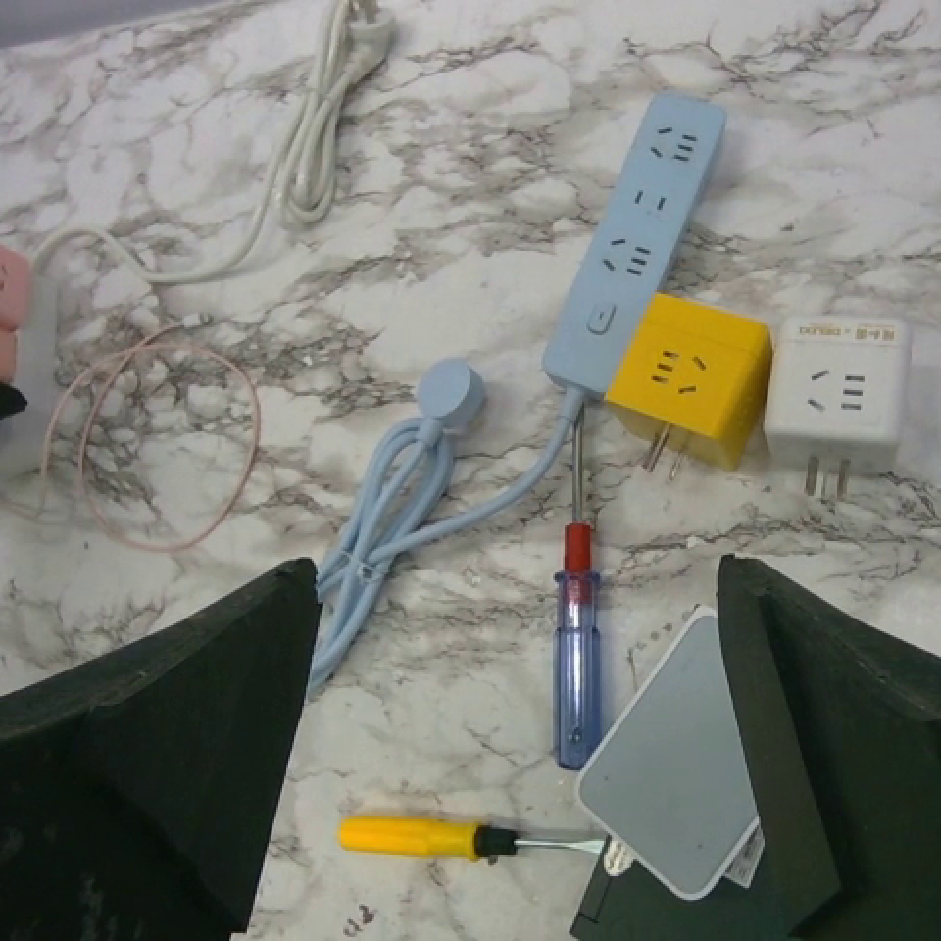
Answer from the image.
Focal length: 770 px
I want a half-size crop that includes the yellow cube socket. Which half do I discard, right or left?
Answer:
Left.
From which side should air be blown at the yellow cube socket to move it toward the photo's middle, left or right?
Answer:
Right.
Which side should I shove the socket strip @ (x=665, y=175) from, right or left, so it slides out of the frame across the more distant side edge?
Answer:
Right.
